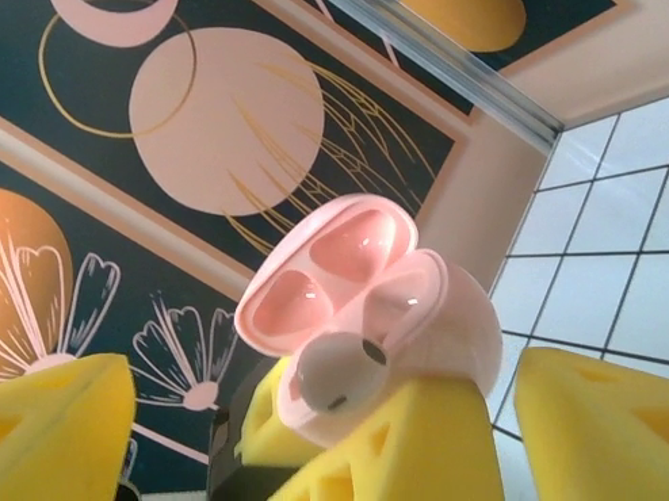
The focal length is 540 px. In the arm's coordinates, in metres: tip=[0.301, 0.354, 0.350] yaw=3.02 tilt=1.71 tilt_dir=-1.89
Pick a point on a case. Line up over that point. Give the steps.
Case: at (447, 318)
Where the gripper would land: (322, 379)
Error right in the image: about 0.021 m
Error up in the image: about 0.003 m
Image right, in the arm's axes = (cos(yaw), sin(yaw)) = (cos(3.02), sin(3.02)) = (-0.993, 0.121)
Image up, in the arm's axes = (-sin(yaw), cos(yaw)) = (-0.121, -0.993)
Move = error right * image right + error up * image up = 0.021 * (-0.993, 0.121) + 0.003 * (-0.121, -0.993) = (-0.021, 0.000) m
New position = tip + move = (0.301, 0.354) + (-0.021, 0.000) = (0.280, 0.354) m
Distance to move = sqrt((-0.021)^2 + 0.000^2) = 0.021 m
Already lined up (within 0.02 m)? 0.021 >= 0.02, so no
